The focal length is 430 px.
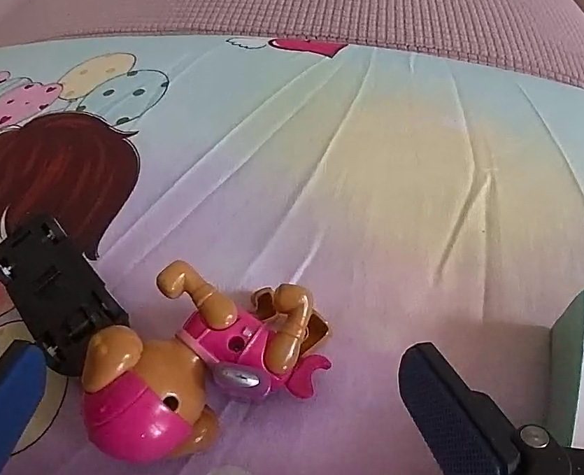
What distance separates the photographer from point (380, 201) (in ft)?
0.589

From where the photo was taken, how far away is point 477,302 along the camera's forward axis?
15.0cm

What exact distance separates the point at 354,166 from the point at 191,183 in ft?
0.242

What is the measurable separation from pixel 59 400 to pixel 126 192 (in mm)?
100

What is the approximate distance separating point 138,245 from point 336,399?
10.1 cm

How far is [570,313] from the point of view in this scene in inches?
4.85

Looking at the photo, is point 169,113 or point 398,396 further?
point 169,113

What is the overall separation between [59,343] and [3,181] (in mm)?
127

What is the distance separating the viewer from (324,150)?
19.9 cm

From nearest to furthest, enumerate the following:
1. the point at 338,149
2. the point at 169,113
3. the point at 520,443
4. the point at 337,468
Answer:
1. the point at 520,443
2. the point at 337,468
3. the point at 338,149
4. the point at 169,113

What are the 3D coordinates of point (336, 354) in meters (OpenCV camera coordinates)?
(0.016, 0.040, 0.143)

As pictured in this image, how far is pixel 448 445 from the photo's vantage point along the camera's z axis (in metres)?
0.085

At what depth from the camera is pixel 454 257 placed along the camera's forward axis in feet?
0.530

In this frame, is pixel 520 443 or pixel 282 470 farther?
pixel 282 470

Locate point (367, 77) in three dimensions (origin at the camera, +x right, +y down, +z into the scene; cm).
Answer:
(4.6, -9.2, 23.7)

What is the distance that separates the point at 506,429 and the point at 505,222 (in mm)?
114

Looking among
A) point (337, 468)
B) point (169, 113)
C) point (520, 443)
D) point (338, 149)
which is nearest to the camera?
point (520, 443)

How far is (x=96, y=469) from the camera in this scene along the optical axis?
122 mm

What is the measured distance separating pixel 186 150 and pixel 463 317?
147 mm

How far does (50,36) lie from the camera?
0.358m

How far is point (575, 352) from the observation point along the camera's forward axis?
11.0cm

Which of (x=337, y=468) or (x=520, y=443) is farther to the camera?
(x=337, y=468)

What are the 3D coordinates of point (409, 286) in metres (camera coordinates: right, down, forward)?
(0.044, 0.018, 0.156)
